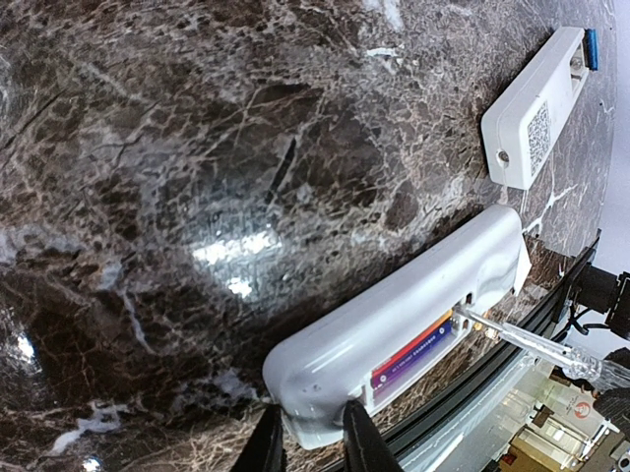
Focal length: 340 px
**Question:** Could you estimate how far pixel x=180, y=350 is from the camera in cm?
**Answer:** 8.0cm.

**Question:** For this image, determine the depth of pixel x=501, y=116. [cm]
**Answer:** I'd estimate 11.2cm.

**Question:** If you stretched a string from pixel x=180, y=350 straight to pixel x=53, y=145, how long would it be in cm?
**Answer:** roughly 5.8cm

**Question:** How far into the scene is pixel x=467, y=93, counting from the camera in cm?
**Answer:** About 11.4cm.

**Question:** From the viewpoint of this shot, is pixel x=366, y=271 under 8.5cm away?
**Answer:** no

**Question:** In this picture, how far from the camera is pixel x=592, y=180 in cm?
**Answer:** Somewhere near 31.6cm.

